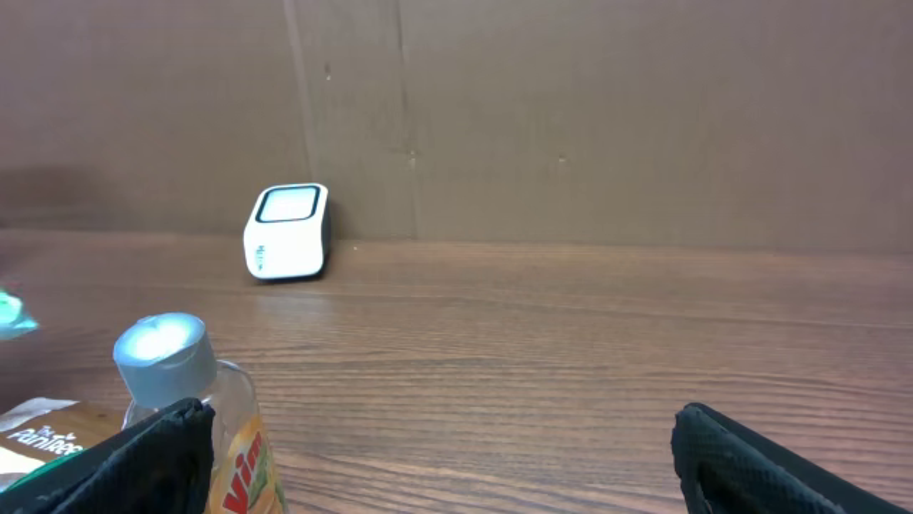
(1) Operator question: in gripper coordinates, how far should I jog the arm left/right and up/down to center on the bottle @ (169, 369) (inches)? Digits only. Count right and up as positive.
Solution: [-4.1, -1.4]
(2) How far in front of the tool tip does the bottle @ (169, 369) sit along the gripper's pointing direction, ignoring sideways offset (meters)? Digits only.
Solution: 0.062
